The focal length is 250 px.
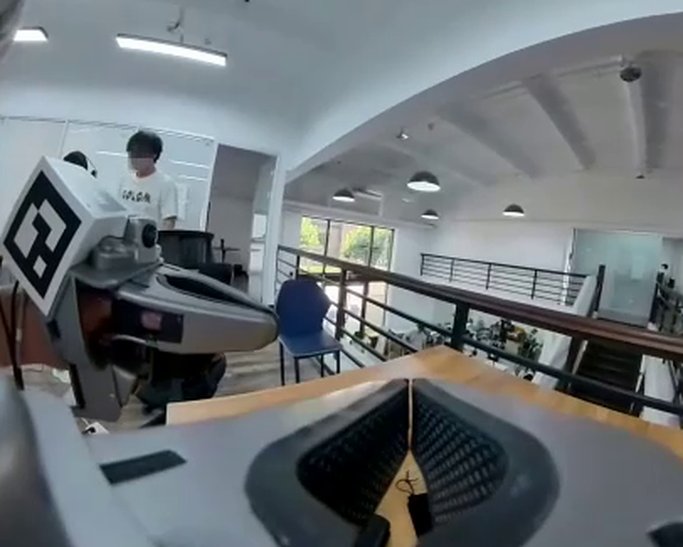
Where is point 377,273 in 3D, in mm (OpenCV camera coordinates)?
(245, 2, 1749)

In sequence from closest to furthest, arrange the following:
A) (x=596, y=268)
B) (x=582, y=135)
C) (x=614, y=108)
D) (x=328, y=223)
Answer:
(x=614, y=108), (x=582, y=135), (x=596, y=268), (x=328, y=223)

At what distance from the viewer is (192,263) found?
3.560 feet

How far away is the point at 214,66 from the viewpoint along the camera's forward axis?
2877 millimetres

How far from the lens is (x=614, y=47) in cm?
40.1

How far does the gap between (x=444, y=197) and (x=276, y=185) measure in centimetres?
538.6

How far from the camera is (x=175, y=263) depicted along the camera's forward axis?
1036 mm

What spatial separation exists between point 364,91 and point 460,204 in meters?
5.79

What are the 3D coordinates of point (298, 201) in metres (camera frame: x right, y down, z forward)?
(-1.075, -1.721, 6.146)

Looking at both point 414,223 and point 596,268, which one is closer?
point 596,268

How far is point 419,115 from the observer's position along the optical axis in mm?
1536

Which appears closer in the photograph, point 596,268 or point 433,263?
point 596,268

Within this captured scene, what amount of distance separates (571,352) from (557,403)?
4.15m

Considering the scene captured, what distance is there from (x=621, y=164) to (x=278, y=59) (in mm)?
6451

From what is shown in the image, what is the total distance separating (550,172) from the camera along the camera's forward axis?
426.9cm

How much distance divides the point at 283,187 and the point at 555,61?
3.57m

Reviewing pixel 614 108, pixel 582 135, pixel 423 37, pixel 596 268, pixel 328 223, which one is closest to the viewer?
pixel 423 37

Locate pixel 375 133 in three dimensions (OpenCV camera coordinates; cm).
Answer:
(25.1, -120.2, 200.2)

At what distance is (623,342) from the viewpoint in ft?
1.59

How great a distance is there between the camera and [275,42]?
2580 mm

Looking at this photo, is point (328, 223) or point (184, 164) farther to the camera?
point (328, 223)

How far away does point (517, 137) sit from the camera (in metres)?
3.48

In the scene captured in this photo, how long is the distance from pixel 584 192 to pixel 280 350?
6.36m
